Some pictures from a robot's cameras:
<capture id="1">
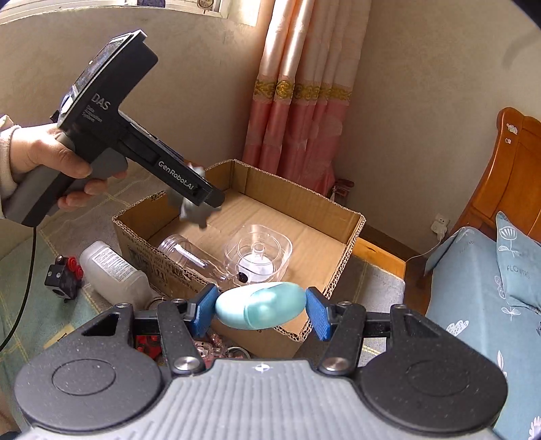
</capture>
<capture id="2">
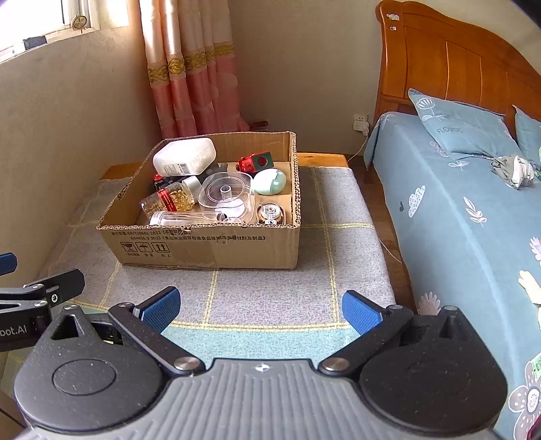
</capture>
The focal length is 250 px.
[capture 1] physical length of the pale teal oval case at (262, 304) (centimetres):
4.6
